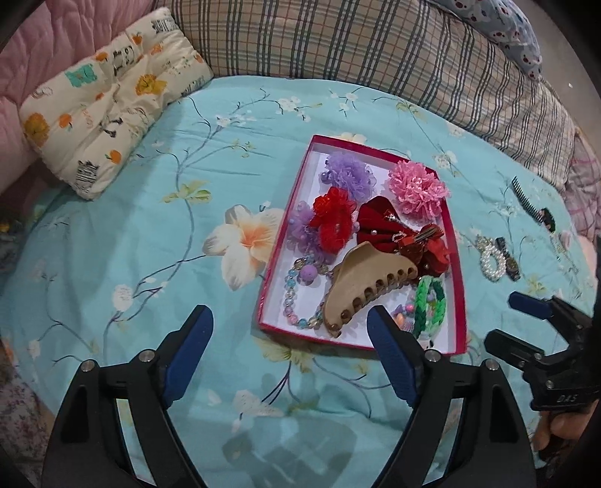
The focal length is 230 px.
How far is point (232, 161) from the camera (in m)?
0.317
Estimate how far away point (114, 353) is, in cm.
16.0
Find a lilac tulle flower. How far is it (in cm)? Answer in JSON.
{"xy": [348, 175], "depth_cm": 27.0}
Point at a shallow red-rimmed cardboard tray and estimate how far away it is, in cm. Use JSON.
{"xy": [456, 263], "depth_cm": 22.3}
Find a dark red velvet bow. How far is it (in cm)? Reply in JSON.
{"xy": [379, 225], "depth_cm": 25.2}
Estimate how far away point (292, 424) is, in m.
0.138
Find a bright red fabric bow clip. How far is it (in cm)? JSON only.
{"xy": [432, 248], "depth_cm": 20.9}
